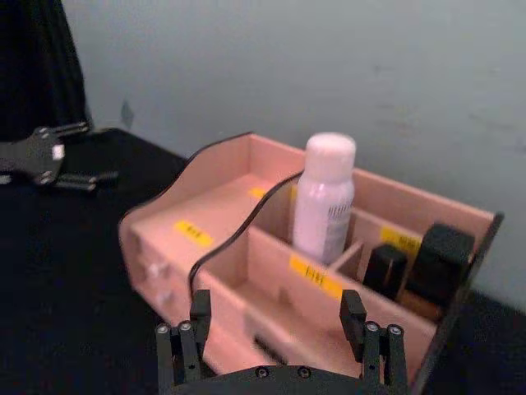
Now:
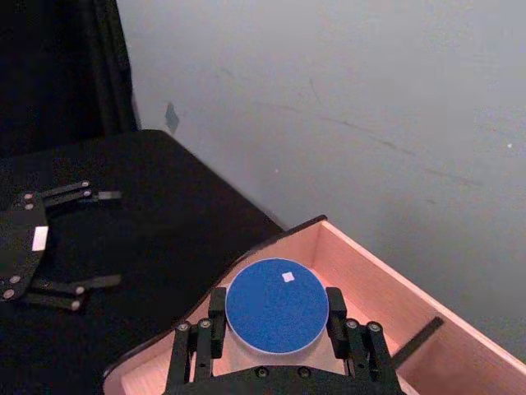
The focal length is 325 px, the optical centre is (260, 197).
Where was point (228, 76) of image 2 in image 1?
[175, 67]
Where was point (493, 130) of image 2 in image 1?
[340, 66]
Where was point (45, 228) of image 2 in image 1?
[62, 145]
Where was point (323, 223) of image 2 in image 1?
[251, 136]
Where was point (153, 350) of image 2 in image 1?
[152, 208]
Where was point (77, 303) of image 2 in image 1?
[92, 187]
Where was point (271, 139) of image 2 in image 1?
[213, 109]
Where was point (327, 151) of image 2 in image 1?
[253, 106]
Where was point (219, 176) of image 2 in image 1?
[174, 154]
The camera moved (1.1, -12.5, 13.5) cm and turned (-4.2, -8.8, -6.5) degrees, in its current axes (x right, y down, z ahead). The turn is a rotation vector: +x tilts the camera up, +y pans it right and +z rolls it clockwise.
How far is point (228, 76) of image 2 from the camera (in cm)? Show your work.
In image 1: (175, 67)
Lens distortion: small
With the camera's turn undone = (175, 67) rotated by (4.2, 8.8, 6.5) degrees = (241, 36)
Parallax in y = 36 - 76 = -40 px
Pixels from centre = 36 - 197 = -161 px
Depth = (focal length * move down - pixels from centre * move ahead) / parallax = (325 * (-12.5) - (-161) * 13.5) / (-40) = (-4062.5 - (-2173.5)) / (-40) = -1889 / (-40) = 47.2 cm
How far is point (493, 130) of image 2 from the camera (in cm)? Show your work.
In image 1: (340, 66)
Lens distortion: small
With the camera's turn undone = (340, 66) rotated by (4.2, 8.8, 6.5) degrees = (417, 43)
Parallax in y = 43 - 130 = -87 px
Pixels from centre = 43 - 197 = -154 px
Depth = (focal length * move down - pixels from centre * move ahead) / parallax = (325 * (-12.5) - (-154) * 13.5) / (-87) = (-4062.5 - (-2079)) / (-87) = -1983.5 / (-87) = 22.8 cm
